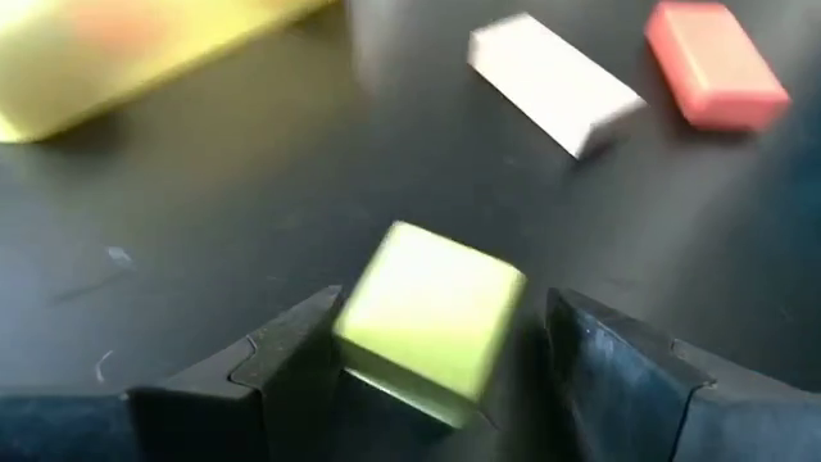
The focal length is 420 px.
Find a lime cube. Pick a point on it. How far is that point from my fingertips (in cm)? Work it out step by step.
Where the fingertips would meet: at (451, 307), depth ≈ 11.0 cm
Lime cube: at (430, 320), depth ≈ 8.8 cm
Forward = object depth - fingertip depth = 8.8 - 11.0 = -2.2 cm
Right of the fingertips ≈ -0.7 cm
Down from the fingertips ≈ -0.1 cm
Distance = sqrt(forward^2 + right^2 + down^2) = sqrt((-2.2)^2 + (-0.7)^2 + (-0.1)^2) = 2.3 cm
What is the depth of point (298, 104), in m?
0.161
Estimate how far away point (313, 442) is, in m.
0.082
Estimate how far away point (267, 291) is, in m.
0.118
